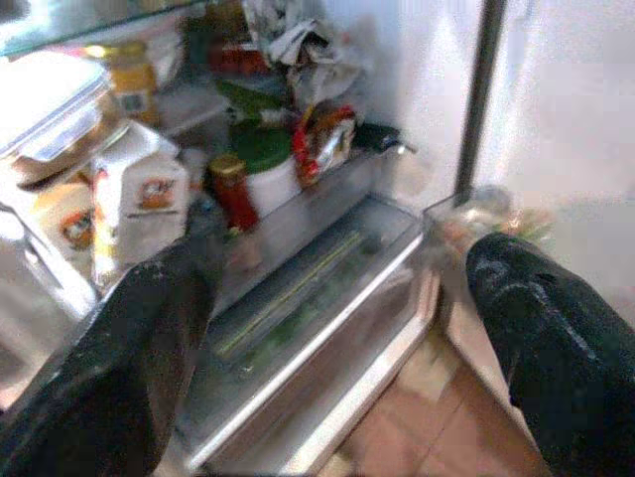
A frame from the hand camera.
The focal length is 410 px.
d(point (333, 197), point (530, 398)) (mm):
558
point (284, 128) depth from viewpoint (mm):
539
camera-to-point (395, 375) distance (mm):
841
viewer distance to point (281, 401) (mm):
516
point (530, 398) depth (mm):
72
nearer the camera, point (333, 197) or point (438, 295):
point (333, 197)
